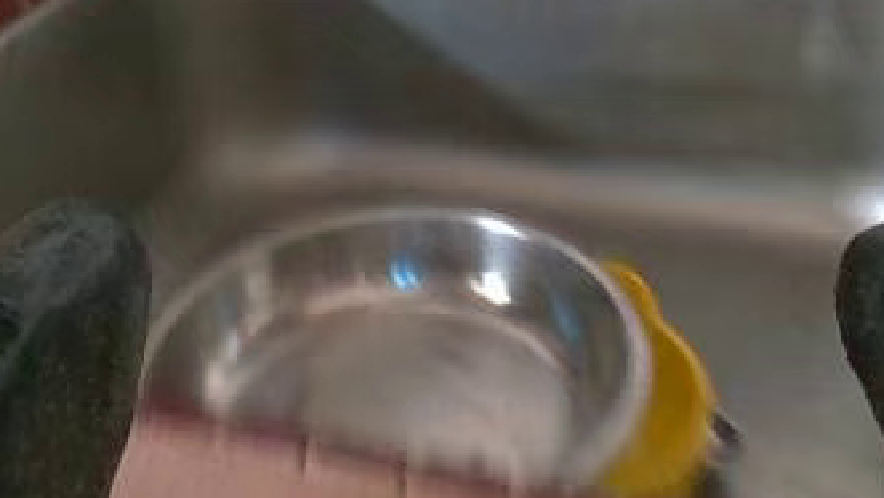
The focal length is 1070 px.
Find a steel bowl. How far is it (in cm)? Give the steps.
Location: (451, 339)
Edges: (186, 286), (648, 379)
Apparent span = sqrt((648 - 186)**2 + (379 - 286)**2) = 471 px
True span ~ 16.7 cm
Depth = focal length * true span / apparent span = 1070 * 16.7 / 471 = 37.9 cm
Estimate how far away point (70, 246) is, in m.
0.087
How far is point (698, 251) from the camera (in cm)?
50.3
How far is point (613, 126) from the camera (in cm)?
51.8
